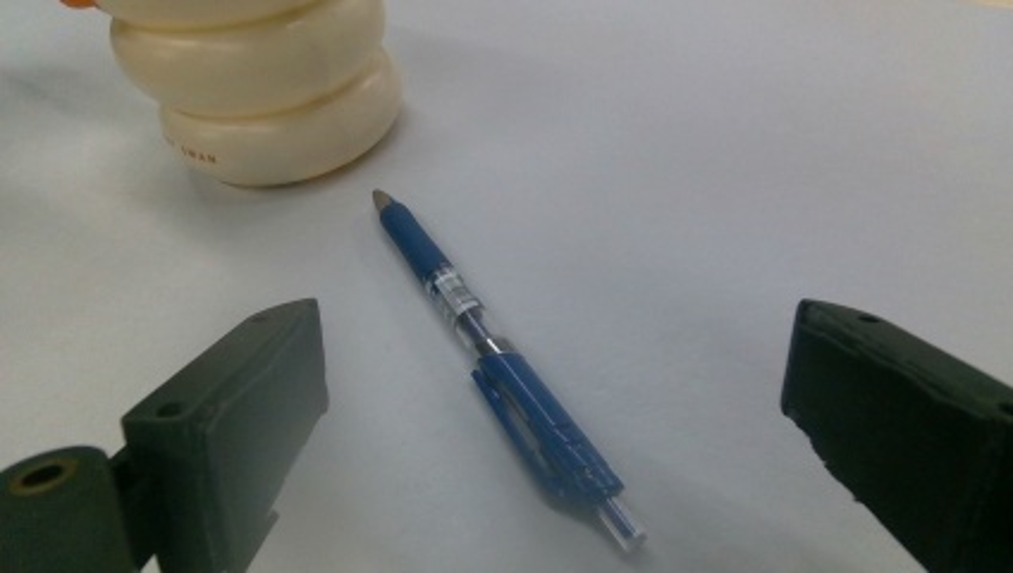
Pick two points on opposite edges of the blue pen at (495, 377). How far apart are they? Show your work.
Real size ~ 1.4 cm
Edge pixels: (480, 389), (522, 356)
Size in pixels = sqrt((522 - 480)**2 + (389 - 356)**2) = 53 px
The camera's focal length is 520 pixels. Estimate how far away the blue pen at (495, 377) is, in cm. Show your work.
Distance from the camera = focal length * real size / size in pixels = 520 * 1.4 / 53 = 13.7 cm
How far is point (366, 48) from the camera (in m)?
0.202
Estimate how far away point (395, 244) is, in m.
0.189
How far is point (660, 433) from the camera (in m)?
0.135
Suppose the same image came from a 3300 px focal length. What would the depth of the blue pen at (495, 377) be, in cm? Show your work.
Distance from the camera = focal length * real size / size in pixels = 3300 * 1.4 / 53 = 87.2 cm
